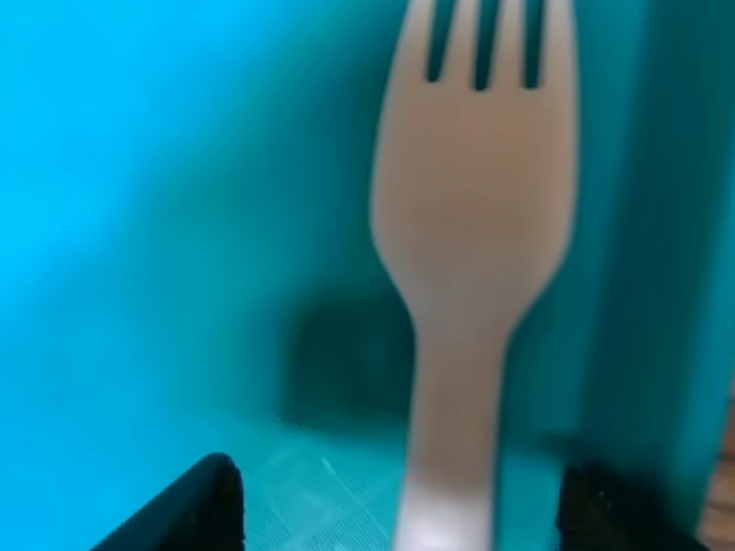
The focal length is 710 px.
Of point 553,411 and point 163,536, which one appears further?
point 553,411

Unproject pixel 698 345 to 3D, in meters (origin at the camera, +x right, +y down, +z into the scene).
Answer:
(0.040, 0.008, 0.084)

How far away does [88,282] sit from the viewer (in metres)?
0.116

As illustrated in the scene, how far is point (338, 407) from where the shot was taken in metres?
0.111

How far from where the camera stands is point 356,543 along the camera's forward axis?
0.115 metres

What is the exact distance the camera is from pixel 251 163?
10.7 cm

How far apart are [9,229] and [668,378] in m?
0.102

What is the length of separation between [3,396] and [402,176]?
8.0 cm

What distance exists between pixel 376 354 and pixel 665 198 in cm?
4.7

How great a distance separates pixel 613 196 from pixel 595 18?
0.079 ft

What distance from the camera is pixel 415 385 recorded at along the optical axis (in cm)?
9.8

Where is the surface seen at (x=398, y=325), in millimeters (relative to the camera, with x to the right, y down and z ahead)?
(5, 7, 107)

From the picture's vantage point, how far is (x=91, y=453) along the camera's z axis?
12.2 cm

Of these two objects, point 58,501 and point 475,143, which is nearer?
point 475,143

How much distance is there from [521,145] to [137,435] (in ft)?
0.254

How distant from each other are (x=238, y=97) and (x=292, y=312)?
3.3 cm

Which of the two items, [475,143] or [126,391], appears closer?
[475,143]

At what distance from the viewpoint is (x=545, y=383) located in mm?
103

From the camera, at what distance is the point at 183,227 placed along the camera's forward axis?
0.364 ft

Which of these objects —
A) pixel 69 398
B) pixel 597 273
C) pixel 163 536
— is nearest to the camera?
pixel 163 536

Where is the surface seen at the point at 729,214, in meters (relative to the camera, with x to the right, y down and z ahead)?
(0.041, -0.007, 0.079)

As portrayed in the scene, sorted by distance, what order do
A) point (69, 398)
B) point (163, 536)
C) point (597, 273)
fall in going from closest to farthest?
1. point (163, 536)
2. point (597, 273)
3. point (69, 398)

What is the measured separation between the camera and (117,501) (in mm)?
122
